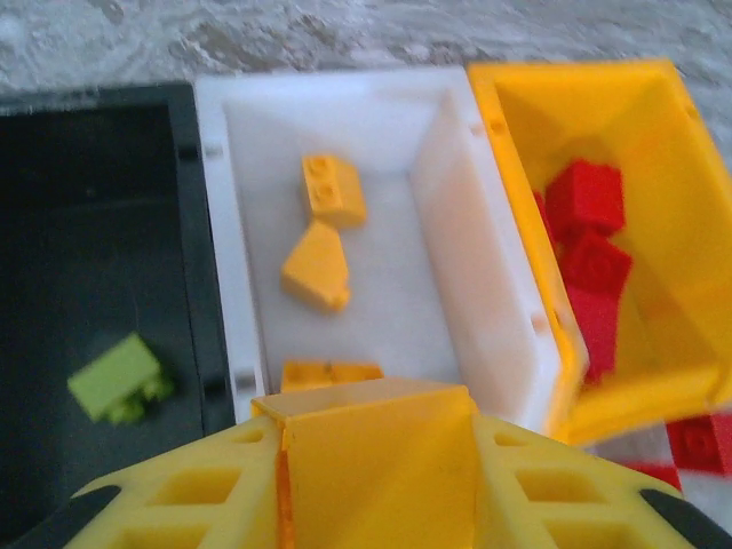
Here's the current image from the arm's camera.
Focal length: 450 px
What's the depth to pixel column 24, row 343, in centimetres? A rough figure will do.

21 centimetres.

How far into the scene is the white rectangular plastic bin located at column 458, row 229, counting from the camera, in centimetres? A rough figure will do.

22 centimetres.

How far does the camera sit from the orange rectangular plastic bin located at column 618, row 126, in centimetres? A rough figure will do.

26 centimetres.

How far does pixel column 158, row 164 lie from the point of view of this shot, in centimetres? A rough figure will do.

21 centimetres.

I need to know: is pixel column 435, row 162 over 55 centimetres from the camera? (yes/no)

No.

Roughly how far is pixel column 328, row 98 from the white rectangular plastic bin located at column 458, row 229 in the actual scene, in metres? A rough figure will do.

0.09 metres.

